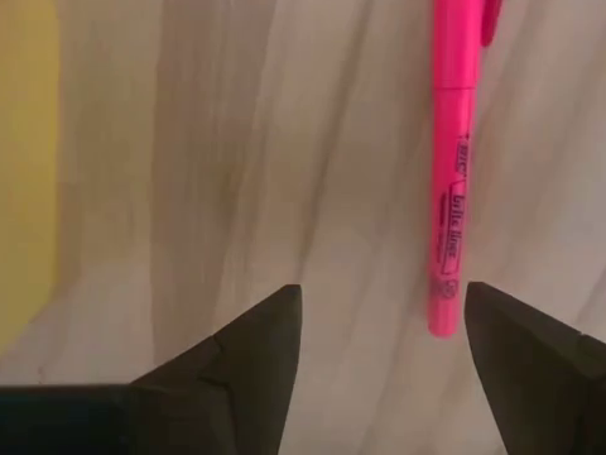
**Question:** For the next grasp on the pink marker seen at 453,190, shift left or shift right?
**Answer:** Right.

**Question:** In the wrist-mounted camera's picture, how far above or below the tool's aim does the pink marker seen at 453,190 appear?
**Answer:** 2.6 cm up relative to the gripper axis.

